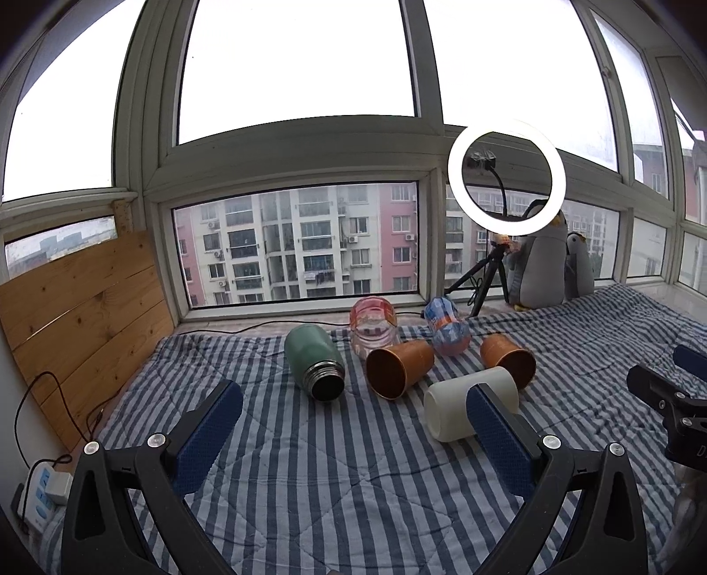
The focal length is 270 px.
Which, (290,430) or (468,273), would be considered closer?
(290,430)

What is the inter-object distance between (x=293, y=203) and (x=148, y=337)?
1.560 ft

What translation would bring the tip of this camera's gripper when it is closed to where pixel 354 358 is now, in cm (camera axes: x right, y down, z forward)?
(-0.1, 6.2, 32.3)

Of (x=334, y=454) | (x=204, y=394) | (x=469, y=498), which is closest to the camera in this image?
(x=469, y=498)

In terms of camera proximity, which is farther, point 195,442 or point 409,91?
point 409,91

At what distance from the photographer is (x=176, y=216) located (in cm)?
58.8

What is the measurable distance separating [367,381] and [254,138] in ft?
1.795

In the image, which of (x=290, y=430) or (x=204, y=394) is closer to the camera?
(x=290, y=430)

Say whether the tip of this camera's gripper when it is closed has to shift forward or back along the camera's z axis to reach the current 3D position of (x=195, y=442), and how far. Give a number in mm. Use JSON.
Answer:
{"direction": "back", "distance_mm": 64}

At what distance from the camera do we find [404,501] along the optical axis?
21.0cm

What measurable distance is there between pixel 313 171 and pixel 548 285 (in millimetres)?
644

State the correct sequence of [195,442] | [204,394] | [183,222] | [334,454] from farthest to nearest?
[183,222] > [204,394] > [334,454] > [195,442]

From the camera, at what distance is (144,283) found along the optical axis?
502mm

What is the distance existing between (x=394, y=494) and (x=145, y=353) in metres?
0.577

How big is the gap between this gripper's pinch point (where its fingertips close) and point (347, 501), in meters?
0.181

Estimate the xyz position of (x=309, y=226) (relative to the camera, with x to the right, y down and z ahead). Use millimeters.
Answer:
(-110, -183, 638)

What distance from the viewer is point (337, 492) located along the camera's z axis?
22.4 centimetres

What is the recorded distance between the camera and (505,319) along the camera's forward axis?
535mm

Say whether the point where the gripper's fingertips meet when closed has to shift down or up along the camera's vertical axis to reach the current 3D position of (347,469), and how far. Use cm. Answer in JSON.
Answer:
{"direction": "down", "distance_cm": 14.5}

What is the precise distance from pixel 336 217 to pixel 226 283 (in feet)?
1.112

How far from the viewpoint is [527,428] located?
69 mm

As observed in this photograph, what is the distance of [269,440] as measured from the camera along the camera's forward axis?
29.0 cm

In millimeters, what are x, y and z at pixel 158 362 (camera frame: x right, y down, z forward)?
(-399, 124, 437)

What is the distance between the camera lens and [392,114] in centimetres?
52.1

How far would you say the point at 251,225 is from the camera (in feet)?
2.049

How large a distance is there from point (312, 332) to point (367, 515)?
0.918ft

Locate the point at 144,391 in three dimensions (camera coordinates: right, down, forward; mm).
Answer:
(-366, 156, 350)
